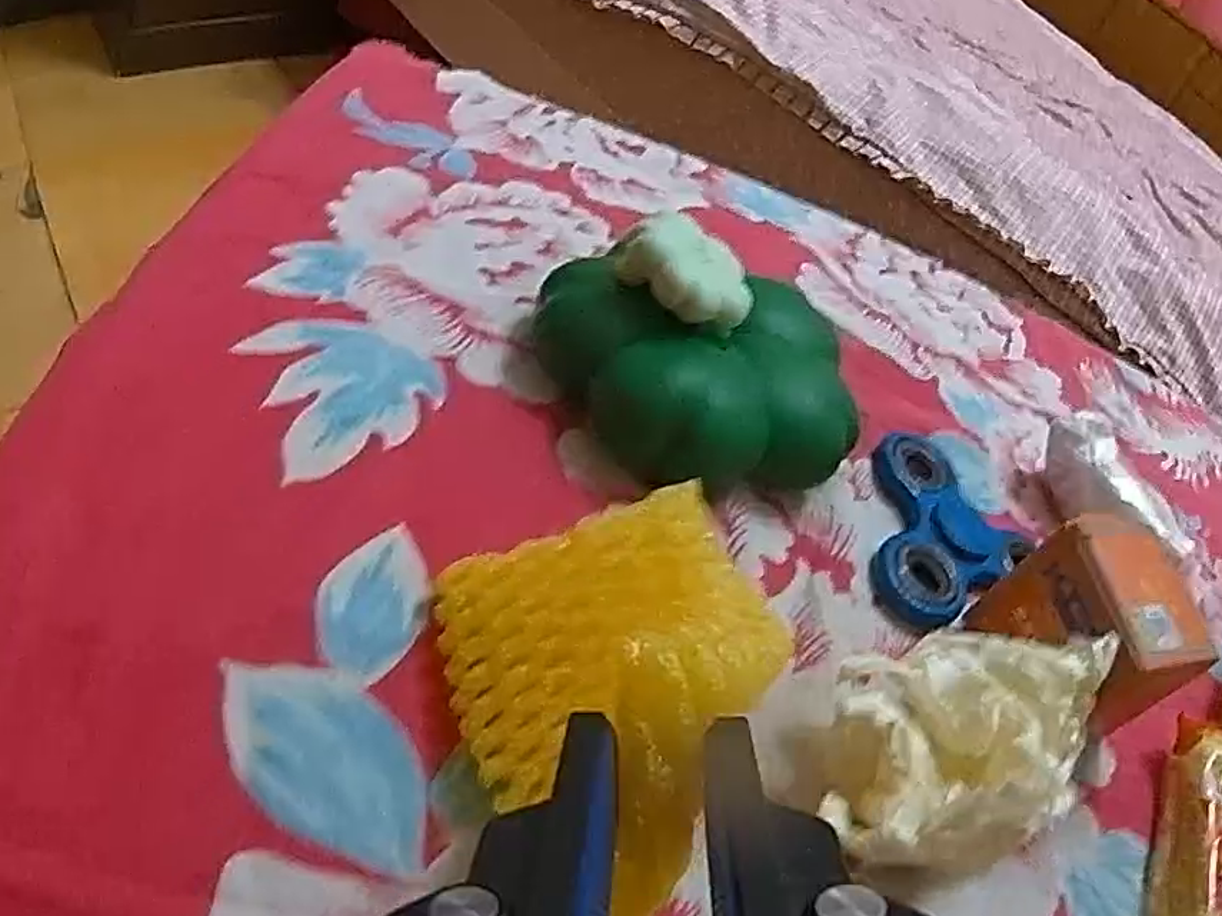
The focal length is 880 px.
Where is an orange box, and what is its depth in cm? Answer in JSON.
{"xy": [1105, 572], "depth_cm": 19.2}
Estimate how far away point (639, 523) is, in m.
0.172
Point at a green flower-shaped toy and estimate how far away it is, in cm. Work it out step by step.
Position in the image: (739, 399)
Opposite edges: (616, 248), (791, 489)
Apparent size = sqrt((791 - 616)**2 + (489 - 248)**2) = 298 px
True size ~ 7.8 cm
Distance = focal length * true size / apparent size = 880 * 7.8 / 298 = 23.0 cm
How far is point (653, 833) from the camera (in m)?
0.135
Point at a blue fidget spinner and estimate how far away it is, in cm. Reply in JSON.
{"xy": [946, 553], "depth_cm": 24.1}
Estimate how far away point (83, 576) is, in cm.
14.8
